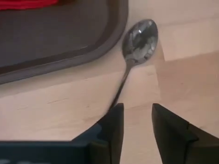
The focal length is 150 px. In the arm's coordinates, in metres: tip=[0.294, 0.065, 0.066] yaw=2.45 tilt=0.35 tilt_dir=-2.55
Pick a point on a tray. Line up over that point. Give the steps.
Tray: pixel (46, 42)
Going straight down, the gripper lands at: (126, 96)
Error right in the picture: about -0.096 m
Error up in the picture: about 0.064 m
Picture right, in the arm's axes = (cos(yaw), sin(yaw)) = (cos(2.45), sin(2.45)) = (-0.770, 0.638)
Picture up, in the arm's axes = (-sin(yaw), cos(yaw)) = (-0.638, -0.770)
Move = error right * picture right + error up * picture up = -0.096 * (-0.770, 0.638) + 0.064 * (-0.638, -0.770) = (0.033, -0.111) m
New position = tip + move = (0.294, 0.065) + (0.033, -0.111) = (0.327, -0.046) m
Length of the move = sqrt(0.033^2 + (-0.111)^2) = 0.116 m
Lined up to begin with (within 0.02 m)? 0.116 >= 0.02, so no
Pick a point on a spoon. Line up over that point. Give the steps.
Spoon: pixel (139, 39)
Going straight down, the gripper lands at: (126, 96)
Error right in the picture: about 0.014 m
Error up in the picture: about 0.070 m
Picture right, in the arm's axes = (cos(yaw), sin(yaw)) = (cos(2.45), sin(2.45)) = (-0.770, 0.638)
Picture up, in the arm's axes = (-sin(yaw), cos(yaw)) = (-0.638, -0.770)
Move = error right * picture right + error up * picture up = 0.014 * (-0.770, 0.638) + 0.070 * (-0.638, -0.770) = (-0.055, -0.045) m
New position = tip + move = (0.294, 0.065) + (-0.055, -0.045) = (0.239, 0.020) m
Length of the move = sqrt((-0.055)^2 + (-0.045)^2) = 0.071 m
Lined up to begin with (within 0.02 m)? 0.071 >= 0.02, so no
